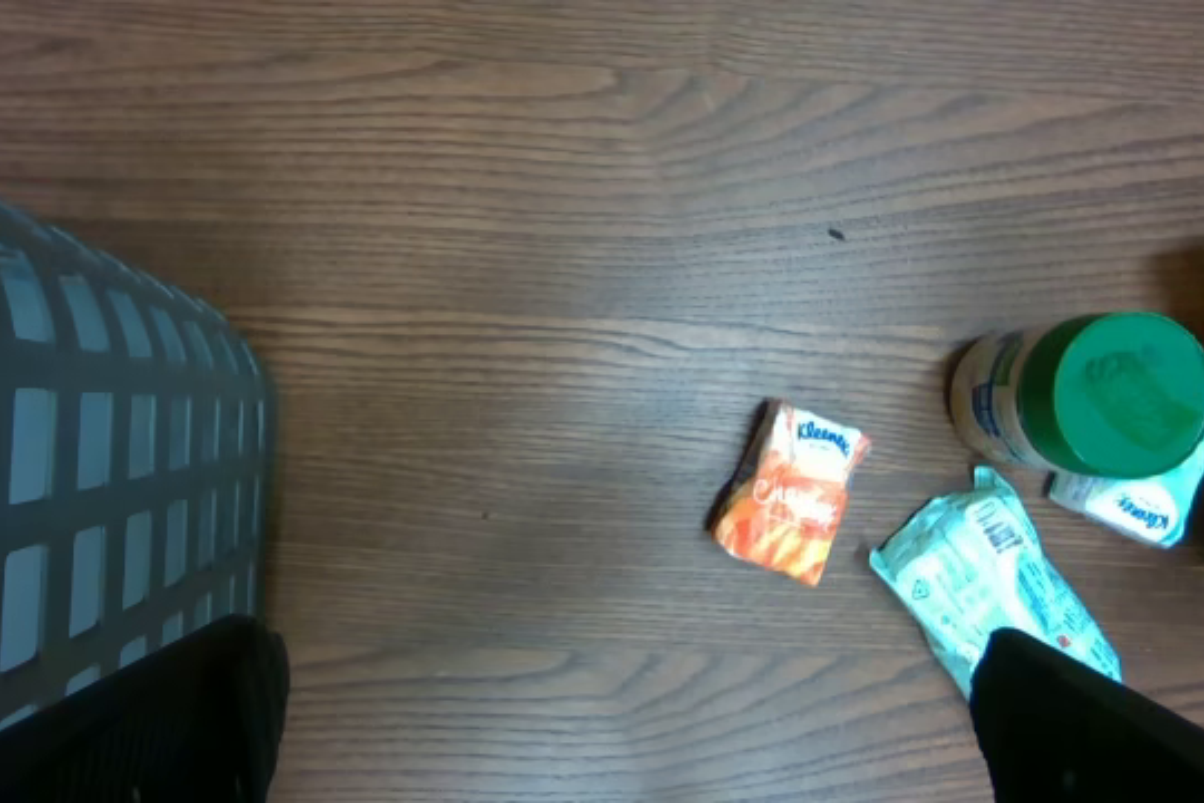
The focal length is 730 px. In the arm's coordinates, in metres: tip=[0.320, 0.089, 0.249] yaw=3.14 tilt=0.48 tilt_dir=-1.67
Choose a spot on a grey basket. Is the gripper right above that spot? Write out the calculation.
Grey basket: pixel (94, 391)
Where the gripper would land: (595, 481)
Gap right in the picture ~ -0.137 m
Gap up in the picture ~ 0.038 m
Picture right, in the arm's axes = (cos(yaw), sin(yaw)) = (cos(3.14), sin(3.14)) = (-1.000, 0.002)
Picture up, in the arm's axes = (-sin(yaw), cos(yaw)) = (-0.002, -1.000)
Move = gap right * picture right + gap up * picture up = -0.137 * (-1.000, 0.002) + 0.038 * (-0.002, -1.000) = (0.137, -0.038) m
Goal = tip + move = (0.320, 0.089) + (0.137, -0.038) = (0.457, 0.051) m
Distance to move = sqrt(0.137**2 + (-0.038)**2) = 0.142 m
Lined up (within 0.02 m)? 0.142 >= 0.02, so no
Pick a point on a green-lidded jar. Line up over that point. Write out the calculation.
Green-lidded jar: pixel (1084, 393)
Where the gripper would land: (595, 481)
Gap right in the picture ~ 0.186 m
Gap up in the picture ~ 0.042 m
Picture right, in the arm's axes = (cos(yaw), sin(yaw)) = (cos(3.14), sin(3.14)) = (-1.000, 0.002)
Picture up, in the arm's axes = (-sin(yaw), cos(yaw)) = (-0.002, -1.000)
Move = gap right * picture right + gap up * picture up = 0.186 * (-1.000, 0.002) + 0.042 * (-0.002, -1.000) = (-0.186, -0.042) m
Goal = tip + move = (0.320, 0.089) + (-0.186, -0.042) = (0.134, 0.047) m
Distance to move = sqrt((-0.186)**2 + (-0.042)**2) = 0.191 m
Already lined up (within 0.02 m)? 0.191 >= 0.02, so no
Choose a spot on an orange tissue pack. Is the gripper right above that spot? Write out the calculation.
Orange tissue pack: pixel (783, 509)
Where the gripper would land: (595, 481)
Gap right in the picture ~ 0.084 m
Gap up in the picture ~ -0.009 m
Picture right, in the arm's axes = (cos(yaw), sin(yaw)) = (cos(3.14), sin(3.14)) = (-1.000, 0.002)
Picture up, in the arm's axes = (-sin(yaw), cos(yaw)) = (-0.002, -1.000)
Move = gap right * picture right + gap up * picture up = 0.084 * (-1.000, 0.002) + (-0.009) * (-0.002, -1.000) = (-0.084, 0.009) m
Goal = tip + move = (0.320, 0.089) + (-0.084, 0.009) = (0.236, 0.098) m
Distance to move = sqrt((-0.084)**2 + 0.009**2) = 0.084 m
Lined up (within 0.02 m)? 0.084 >= 0.02, so no
